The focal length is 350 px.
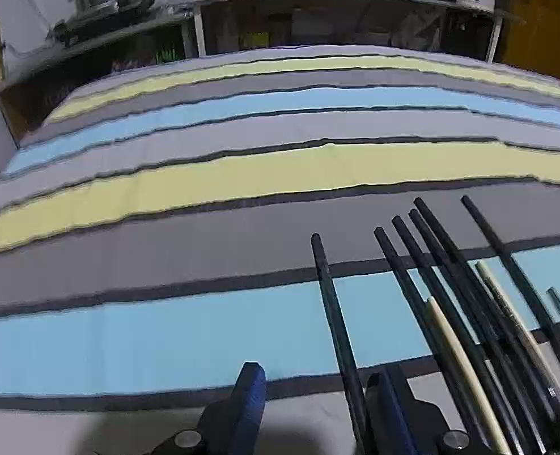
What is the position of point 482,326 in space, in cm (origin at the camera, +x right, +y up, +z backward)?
(8.5, -4.0, -12.5)

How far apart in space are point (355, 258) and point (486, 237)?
0.246 feet

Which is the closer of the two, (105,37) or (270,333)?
(270,333)

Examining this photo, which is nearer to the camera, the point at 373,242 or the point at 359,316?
the point at 359,316

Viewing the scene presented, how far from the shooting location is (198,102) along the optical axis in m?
0.29

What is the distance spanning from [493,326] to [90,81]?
131.9 cm

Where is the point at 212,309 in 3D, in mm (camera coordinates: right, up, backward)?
(-29, -34, -143)

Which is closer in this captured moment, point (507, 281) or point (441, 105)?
point (507, 281)

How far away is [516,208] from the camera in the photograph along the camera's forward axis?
17.5 centimetres

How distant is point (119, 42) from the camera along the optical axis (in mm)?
944

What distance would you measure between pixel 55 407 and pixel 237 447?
0.10 m

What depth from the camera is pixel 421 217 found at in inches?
6.76

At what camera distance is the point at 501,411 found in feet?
0.32

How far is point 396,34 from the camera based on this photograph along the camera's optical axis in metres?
1.24

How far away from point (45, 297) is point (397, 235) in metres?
0.19

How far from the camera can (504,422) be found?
0.10 metres

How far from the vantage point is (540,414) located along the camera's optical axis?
93 mm

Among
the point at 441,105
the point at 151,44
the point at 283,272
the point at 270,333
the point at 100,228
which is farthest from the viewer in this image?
the point at 151,44

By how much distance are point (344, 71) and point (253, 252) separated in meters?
0.26

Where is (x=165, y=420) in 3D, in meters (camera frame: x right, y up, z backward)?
(-0.045, -0.069, -0.110)

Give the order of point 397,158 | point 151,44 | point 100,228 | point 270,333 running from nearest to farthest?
point 270,333, point 100,228, point 397,158, point 151,44

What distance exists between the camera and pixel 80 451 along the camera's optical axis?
10.0 cm

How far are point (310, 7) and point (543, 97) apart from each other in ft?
3.67
